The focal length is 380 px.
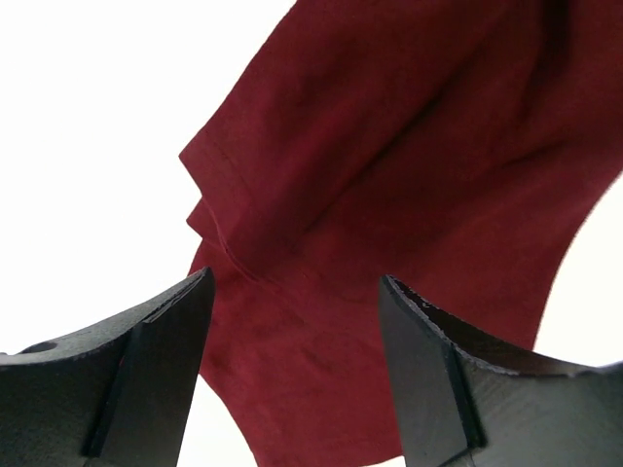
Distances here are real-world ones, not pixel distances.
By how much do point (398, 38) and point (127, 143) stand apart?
13.5 cm

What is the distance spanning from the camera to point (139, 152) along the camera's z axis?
0.186m

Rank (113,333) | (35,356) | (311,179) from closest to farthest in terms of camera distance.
(35,356), (113,333), (311,179)

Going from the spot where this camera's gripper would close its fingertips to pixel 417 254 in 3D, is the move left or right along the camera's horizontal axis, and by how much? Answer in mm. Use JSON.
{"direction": "right", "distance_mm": 57}

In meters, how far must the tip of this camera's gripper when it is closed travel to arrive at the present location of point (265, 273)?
0.031

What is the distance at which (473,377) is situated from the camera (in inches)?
2.48

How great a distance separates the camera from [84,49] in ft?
0.570

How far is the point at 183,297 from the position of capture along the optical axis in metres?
0.115

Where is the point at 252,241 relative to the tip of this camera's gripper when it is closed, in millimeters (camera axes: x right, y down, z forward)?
(-19, -15, 17)

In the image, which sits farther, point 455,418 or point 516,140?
point 516,140

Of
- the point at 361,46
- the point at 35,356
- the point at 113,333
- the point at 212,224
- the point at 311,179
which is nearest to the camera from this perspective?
the point at 35,356

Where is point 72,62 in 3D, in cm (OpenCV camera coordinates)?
(-11.1, -8.1, 17.6)

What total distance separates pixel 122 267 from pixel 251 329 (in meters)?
0.080

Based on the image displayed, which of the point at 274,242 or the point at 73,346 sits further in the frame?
the point at 274,242

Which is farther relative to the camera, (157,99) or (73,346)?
(157,99)

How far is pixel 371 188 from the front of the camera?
6.56 inches

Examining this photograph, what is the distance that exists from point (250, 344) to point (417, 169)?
0.416 feet

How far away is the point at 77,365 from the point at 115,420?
2.0 centimetres

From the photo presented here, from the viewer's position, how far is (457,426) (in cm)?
6.9

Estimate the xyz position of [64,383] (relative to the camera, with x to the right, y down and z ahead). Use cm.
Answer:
(-4.0, 2.4, 6.1)

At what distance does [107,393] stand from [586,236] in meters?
0.195

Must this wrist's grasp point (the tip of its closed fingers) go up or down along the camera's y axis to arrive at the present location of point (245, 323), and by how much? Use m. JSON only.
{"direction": "down", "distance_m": 0.029}

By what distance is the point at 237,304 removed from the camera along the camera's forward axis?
0.650ft

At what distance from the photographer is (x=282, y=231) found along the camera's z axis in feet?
0.547

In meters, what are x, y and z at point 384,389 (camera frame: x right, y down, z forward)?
(0.042, 0.086, 0.212)

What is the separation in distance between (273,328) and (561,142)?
157 mm

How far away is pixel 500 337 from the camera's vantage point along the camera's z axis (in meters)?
0.192
